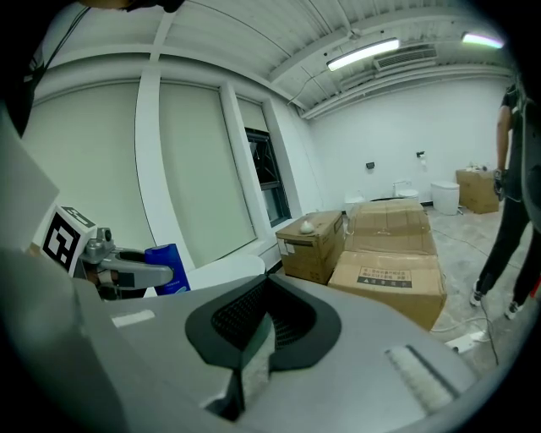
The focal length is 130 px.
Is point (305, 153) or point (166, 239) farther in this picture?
point (305, 153)

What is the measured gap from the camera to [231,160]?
1346mm

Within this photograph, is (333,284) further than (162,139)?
No

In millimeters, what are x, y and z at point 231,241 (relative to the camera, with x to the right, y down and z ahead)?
(-397, 302, 1280)

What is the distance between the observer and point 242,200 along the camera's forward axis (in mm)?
1413

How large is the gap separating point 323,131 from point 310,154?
745 millimetres

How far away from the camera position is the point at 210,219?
1155mm

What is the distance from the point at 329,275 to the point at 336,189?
6.981ft

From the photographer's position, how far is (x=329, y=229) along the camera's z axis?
1.01 meters

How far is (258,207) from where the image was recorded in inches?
53.32

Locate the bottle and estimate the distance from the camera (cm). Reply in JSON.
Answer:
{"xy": [174, 255], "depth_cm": 16.2}

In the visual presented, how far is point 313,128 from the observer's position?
2521mm

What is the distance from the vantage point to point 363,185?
2.24m

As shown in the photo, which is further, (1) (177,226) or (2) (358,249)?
(1) (177,226)

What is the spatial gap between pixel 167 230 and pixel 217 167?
0.79 meters

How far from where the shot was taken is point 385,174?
189.9 centimetres

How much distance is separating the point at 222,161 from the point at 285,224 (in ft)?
3.84

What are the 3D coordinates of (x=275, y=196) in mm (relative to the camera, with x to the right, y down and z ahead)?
(110, -264, 2098)
